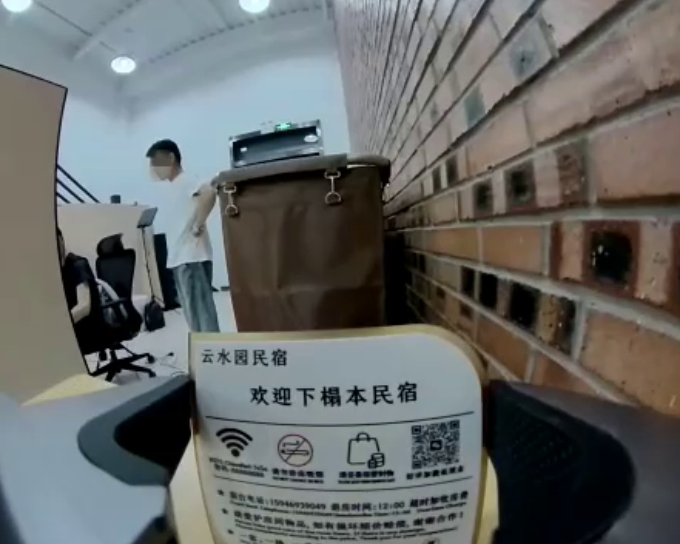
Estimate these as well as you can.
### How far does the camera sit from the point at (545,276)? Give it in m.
0.174

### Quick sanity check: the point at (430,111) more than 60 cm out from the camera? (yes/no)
no

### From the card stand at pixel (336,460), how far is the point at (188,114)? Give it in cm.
596.3

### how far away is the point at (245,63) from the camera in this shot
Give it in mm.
3608

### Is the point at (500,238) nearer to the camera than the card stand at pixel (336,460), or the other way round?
card stand at pixel (336,460)

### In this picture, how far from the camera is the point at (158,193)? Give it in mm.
4052

